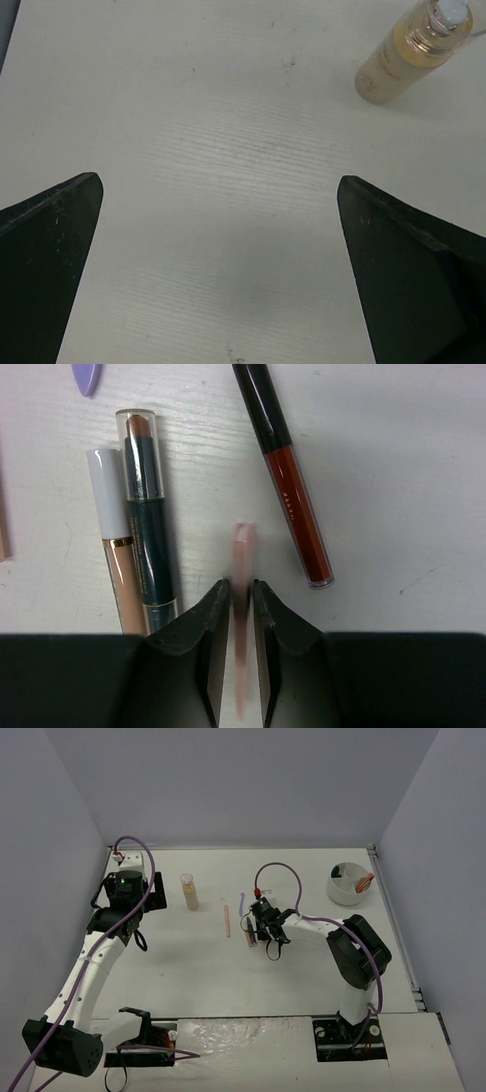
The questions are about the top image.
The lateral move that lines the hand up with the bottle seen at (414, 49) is 12 centimetres right.
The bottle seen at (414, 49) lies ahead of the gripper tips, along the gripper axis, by 12 centimetres.
